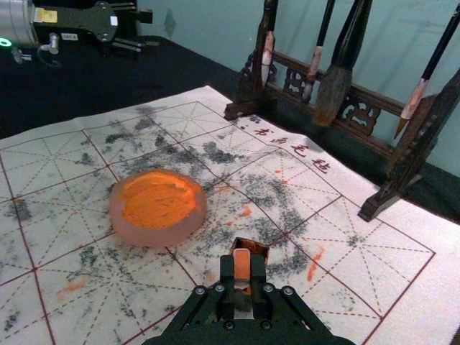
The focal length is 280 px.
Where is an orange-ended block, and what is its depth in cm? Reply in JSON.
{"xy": [243, 266], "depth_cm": 15.1}
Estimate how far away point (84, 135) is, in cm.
38.8
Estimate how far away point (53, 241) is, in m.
0.252
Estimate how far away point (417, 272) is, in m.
0.247
